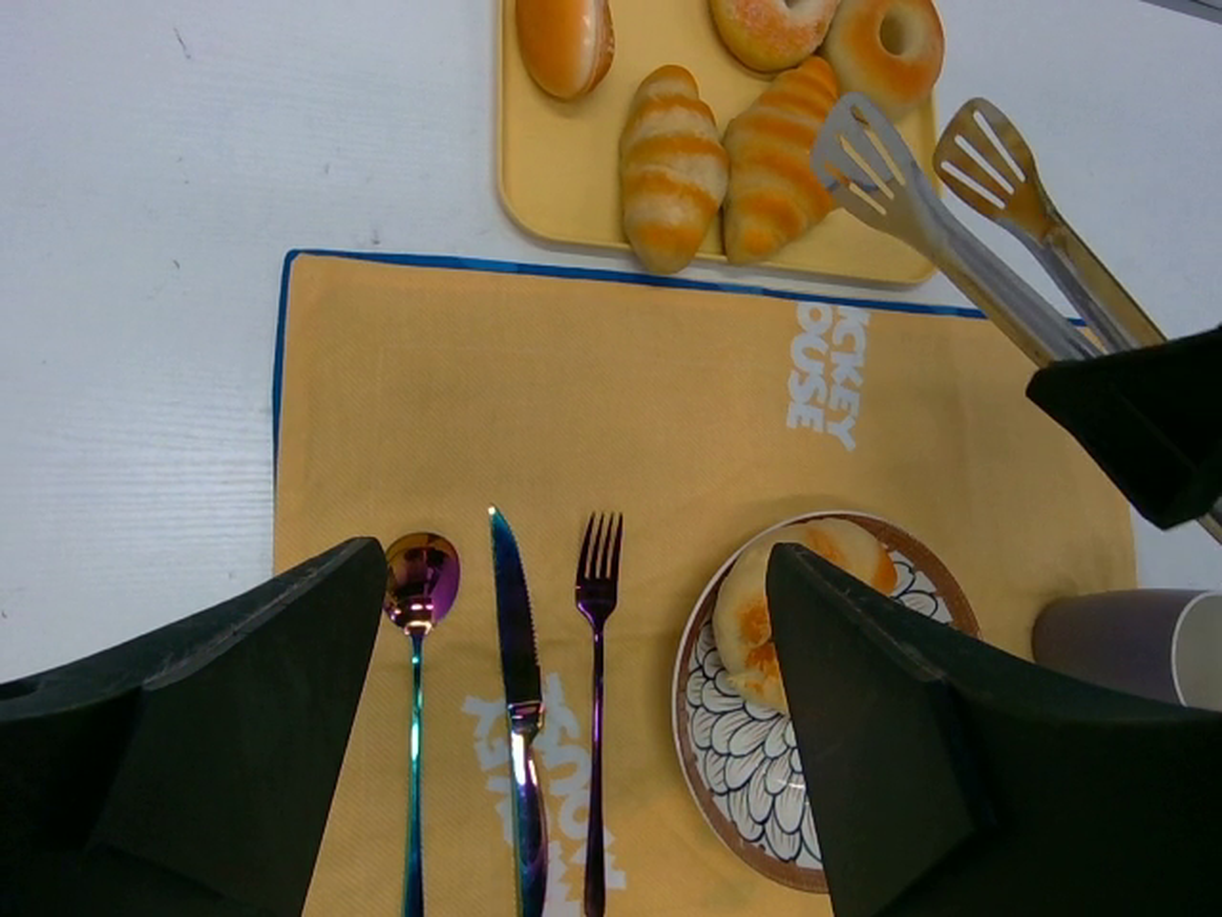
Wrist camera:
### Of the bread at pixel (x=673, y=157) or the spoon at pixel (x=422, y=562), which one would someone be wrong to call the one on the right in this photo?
the spoon

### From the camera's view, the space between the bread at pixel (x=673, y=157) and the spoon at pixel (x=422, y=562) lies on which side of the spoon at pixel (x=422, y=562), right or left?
right

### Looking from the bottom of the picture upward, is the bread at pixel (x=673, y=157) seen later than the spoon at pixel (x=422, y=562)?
yes

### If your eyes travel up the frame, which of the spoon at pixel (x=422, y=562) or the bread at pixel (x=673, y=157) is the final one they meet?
the bread

